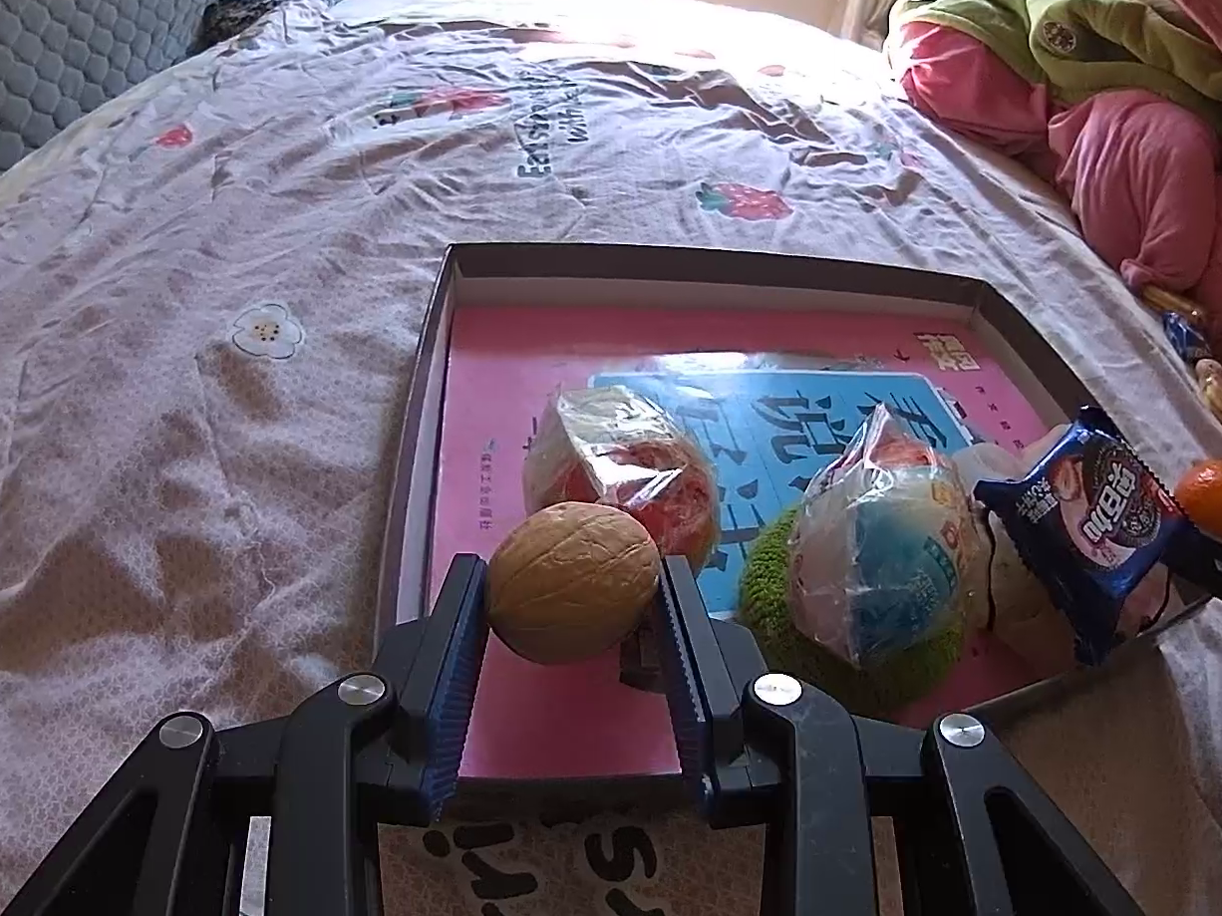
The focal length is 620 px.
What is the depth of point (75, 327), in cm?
23.0
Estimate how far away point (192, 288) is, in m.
0.255
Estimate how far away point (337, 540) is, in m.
0.182
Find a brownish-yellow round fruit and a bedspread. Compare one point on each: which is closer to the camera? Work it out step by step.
Brownish-yellow round fruit: pixel (572, 577), depth: about 10.1 cm
Bedspread: pixel (96, 438), depth: about 18.4 cm
Depths: 10.1 < 18.4
Closer: brownish-yellow round fruit
